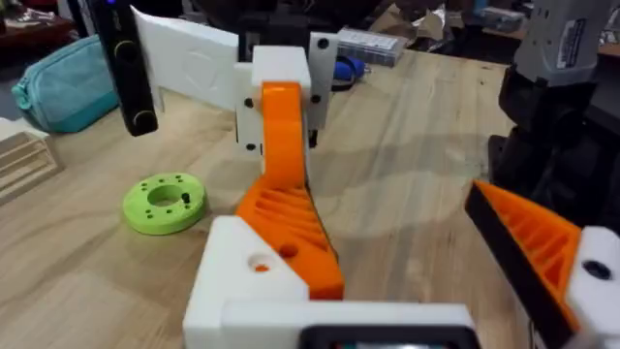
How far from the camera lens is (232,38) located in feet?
0.831

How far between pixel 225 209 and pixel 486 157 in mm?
385

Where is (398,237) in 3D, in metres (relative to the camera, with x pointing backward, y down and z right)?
(-0.390, 0.065, 0.101)

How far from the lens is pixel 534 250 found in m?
0.133

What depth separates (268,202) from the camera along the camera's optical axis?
164 millimetres

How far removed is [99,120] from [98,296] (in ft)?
1.132

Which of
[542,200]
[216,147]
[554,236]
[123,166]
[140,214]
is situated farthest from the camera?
[216,147]

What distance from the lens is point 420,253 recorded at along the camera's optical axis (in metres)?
0.373

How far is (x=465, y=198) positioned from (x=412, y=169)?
0.080m

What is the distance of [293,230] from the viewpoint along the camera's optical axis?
14.8cm

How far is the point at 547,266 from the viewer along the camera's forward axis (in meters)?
0.124

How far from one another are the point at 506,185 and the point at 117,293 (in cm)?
45.6

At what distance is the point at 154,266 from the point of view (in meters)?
0.345

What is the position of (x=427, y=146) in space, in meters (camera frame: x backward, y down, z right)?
(-0.539, -0.047, 0.184)

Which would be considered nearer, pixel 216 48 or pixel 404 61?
pixel 216 48

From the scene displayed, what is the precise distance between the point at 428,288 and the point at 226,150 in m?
0.323

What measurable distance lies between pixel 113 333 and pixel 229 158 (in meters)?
0.260

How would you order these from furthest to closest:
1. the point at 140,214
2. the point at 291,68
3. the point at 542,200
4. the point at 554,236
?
the point at 542,200 > the point at 140,214 > the point at 291,68 > the point at 554,236

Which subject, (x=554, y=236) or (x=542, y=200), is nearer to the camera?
(x=554, y=236)

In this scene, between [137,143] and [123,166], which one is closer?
[123,166]

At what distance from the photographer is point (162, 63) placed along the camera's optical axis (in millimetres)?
278

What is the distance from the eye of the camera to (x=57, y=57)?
0.516 meters

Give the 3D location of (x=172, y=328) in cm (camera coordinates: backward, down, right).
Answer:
(-29.5, 12.6, -11.3)
